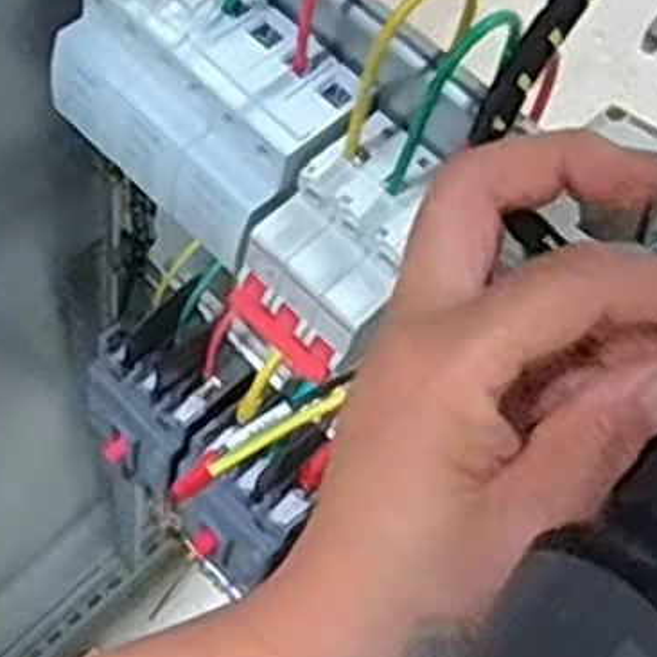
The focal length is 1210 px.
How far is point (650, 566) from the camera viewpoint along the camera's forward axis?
25.6 cm

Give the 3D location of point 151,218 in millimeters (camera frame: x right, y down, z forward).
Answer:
(-100, -63, 680)

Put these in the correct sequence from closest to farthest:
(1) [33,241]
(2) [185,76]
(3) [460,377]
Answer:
(3) [460,377] < (2) [185,76] < (1) [33,241]

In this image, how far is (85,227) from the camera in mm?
721

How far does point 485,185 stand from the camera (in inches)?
11.88

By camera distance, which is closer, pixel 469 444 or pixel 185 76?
pixel 469 444

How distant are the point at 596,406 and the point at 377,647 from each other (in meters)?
0.077

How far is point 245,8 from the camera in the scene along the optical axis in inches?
18.02

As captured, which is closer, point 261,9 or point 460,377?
point 460,377

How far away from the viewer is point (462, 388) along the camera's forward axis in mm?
276

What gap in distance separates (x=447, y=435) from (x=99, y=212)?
0.479m

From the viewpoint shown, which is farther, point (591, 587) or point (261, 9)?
point (261, 9)

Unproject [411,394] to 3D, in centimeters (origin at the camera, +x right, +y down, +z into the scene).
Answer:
(1.9, 1.5, 27.7)

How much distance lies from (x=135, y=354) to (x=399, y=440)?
0.419 m

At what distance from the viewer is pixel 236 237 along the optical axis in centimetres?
45.4

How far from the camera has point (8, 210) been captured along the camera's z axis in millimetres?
641

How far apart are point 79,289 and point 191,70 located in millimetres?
353

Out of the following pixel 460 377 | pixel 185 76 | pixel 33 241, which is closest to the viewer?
pixel 460 377

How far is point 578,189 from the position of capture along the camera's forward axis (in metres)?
0.304

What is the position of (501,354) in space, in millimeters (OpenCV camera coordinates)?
(38, 6, 275)

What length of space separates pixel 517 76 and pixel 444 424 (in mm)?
95

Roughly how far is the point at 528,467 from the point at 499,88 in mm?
98

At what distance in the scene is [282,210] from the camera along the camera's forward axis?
0.443 meters
